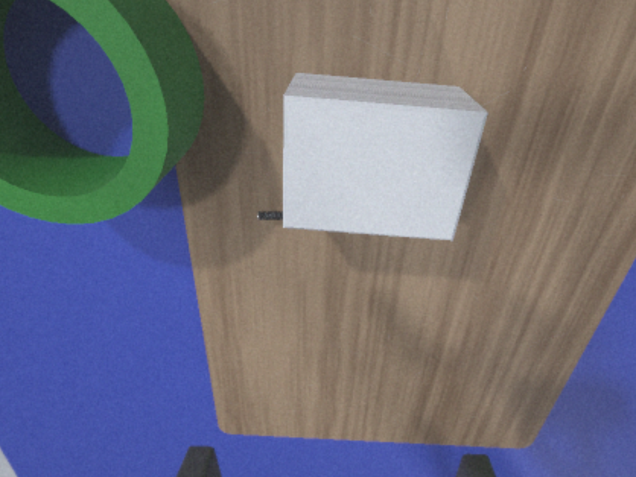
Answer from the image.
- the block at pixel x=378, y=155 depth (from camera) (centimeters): 15.9
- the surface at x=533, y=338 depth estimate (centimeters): 26.7
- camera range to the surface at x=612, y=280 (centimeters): 24.0
